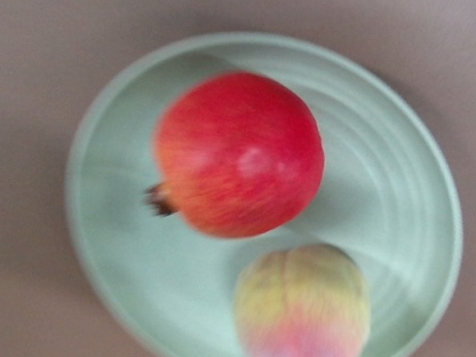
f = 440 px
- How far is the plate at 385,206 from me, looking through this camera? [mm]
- About 247 millimeters.
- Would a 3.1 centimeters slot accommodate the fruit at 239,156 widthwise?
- nope
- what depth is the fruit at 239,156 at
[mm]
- Around 183 millimeters.
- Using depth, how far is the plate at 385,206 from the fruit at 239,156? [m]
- Somewhere around 0.098 meters.
